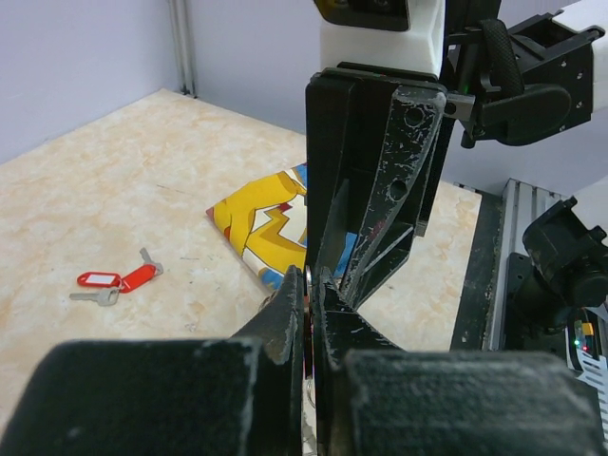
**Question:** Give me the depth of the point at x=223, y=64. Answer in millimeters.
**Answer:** 806 millimeters from the camera.

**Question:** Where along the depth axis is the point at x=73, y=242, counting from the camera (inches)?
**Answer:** Roughly 18.7 inches from the viewpoint.

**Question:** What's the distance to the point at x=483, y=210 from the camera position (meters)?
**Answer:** Somewhere near 0.630 meters.

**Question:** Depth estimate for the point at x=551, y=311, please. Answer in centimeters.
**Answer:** 40.6 centimeters.

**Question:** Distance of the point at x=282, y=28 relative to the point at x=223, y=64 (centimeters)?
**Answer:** That's roughly 17.3 centimeters.

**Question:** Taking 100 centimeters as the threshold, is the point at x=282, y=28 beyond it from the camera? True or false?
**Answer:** false

